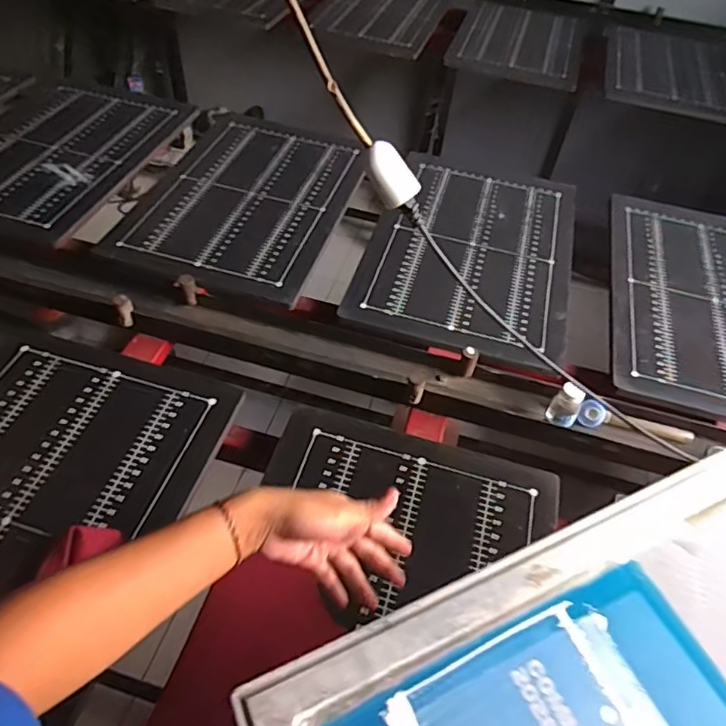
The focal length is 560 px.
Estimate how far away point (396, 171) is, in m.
0.59
